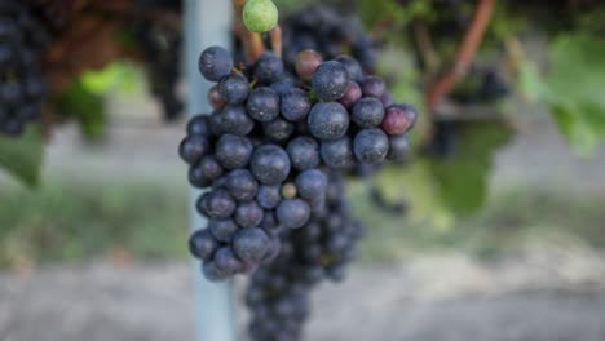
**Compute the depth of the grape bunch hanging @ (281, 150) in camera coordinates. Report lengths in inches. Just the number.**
13.0

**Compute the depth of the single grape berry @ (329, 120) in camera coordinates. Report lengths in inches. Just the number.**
12.5

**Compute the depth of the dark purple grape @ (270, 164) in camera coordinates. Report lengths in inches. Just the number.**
12.9

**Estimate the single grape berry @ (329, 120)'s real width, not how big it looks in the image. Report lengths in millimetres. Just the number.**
14

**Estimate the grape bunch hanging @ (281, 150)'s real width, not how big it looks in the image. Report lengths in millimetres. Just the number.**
83

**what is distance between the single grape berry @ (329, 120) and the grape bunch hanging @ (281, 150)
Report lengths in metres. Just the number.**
0.024

